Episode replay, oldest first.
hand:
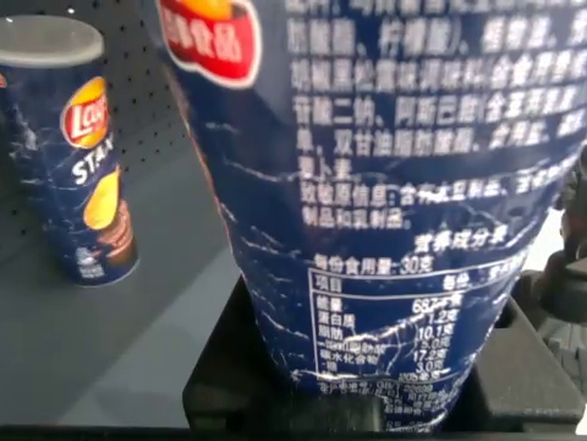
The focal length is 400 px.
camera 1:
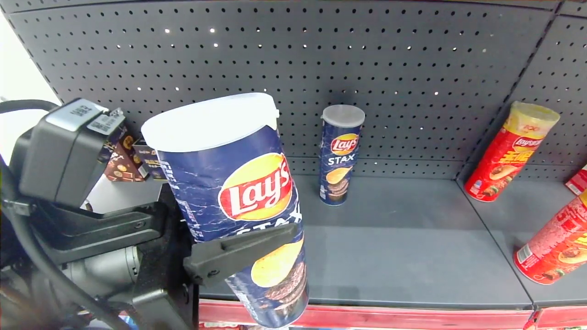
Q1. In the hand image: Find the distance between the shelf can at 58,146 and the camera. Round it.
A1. ~26 cm

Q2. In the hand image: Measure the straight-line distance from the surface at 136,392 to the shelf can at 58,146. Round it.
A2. ~18 cm

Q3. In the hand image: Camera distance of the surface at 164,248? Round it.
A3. ~41 cm

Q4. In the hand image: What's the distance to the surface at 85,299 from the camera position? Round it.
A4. ~36 cm

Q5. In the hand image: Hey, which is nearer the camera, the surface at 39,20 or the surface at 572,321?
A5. The surface at 39,20

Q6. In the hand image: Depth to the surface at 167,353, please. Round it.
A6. ~33 cm

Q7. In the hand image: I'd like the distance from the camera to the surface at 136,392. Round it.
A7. ~30 cm

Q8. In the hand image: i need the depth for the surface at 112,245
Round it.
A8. ~34 cm

